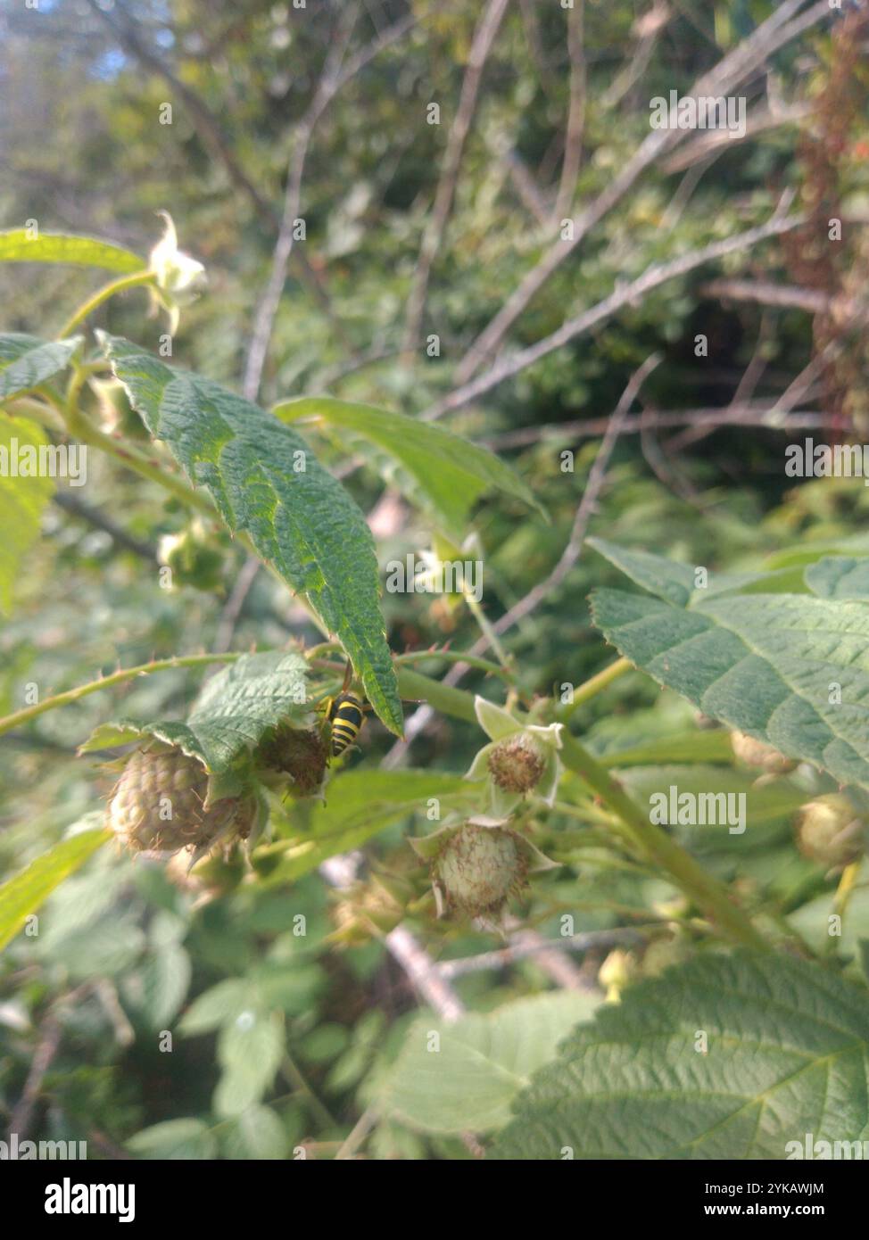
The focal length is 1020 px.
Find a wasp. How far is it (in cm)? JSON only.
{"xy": [344, 715], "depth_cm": 14.3}
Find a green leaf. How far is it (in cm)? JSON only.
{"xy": [271, 505], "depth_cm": 13.5}
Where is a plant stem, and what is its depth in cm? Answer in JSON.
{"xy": [664, 849], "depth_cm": 16.7}
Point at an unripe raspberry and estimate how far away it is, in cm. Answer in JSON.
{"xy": [171, 804], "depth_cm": 13.9}
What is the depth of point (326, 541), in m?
0.133
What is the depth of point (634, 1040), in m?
0.168
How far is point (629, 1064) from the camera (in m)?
0.167
